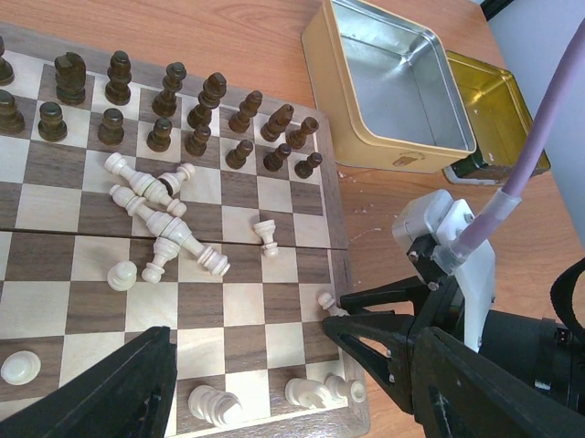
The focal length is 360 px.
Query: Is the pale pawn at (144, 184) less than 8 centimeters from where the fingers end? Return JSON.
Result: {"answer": false}
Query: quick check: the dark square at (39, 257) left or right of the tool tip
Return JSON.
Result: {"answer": "left"}
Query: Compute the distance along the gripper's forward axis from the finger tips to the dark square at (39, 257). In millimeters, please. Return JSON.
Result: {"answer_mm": 100}
